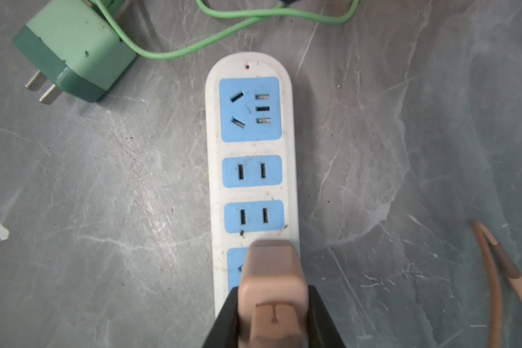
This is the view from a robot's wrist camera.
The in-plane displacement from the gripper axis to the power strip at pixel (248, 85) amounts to 1.6 centimeters to the left and 7.7 centimeters up.
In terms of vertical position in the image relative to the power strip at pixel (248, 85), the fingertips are further down.
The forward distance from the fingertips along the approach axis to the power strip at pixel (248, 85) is 6.8 centimeters.
